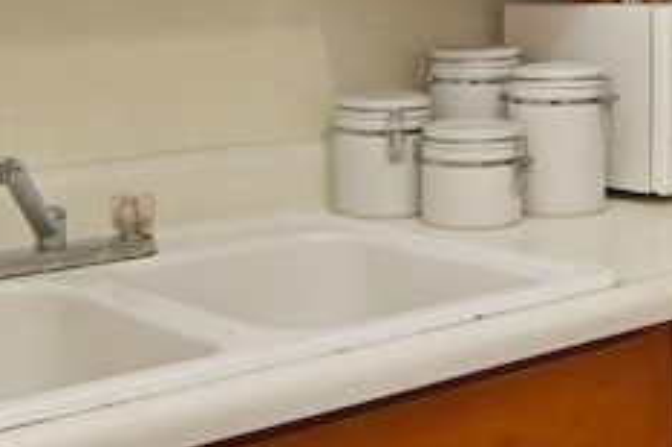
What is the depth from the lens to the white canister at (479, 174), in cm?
190.8
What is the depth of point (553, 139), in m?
1.996
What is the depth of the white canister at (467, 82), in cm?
207.2
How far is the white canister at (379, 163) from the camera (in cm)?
198.2
